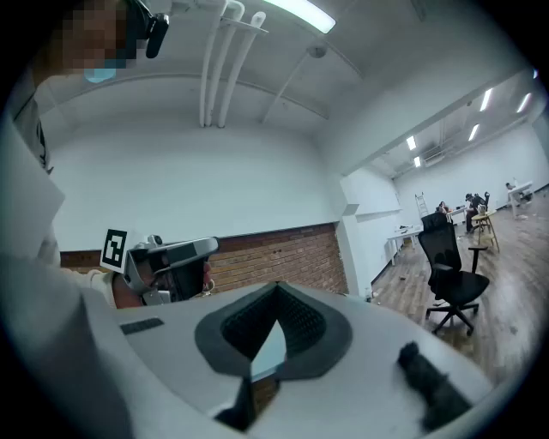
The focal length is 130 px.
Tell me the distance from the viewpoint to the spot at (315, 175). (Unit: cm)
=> Roughly 193.8cm
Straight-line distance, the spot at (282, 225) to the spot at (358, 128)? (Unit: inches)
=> Roughly 71.9in
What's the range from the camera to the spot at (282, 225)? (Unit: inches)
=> Roughly 55.2in
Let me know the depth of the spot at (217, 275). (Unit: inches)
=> Roughly 42.5in
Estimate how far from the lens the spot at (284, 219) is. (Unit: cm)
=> Roughly 143.7cm
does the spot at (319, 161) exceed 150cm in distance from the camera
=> Yes
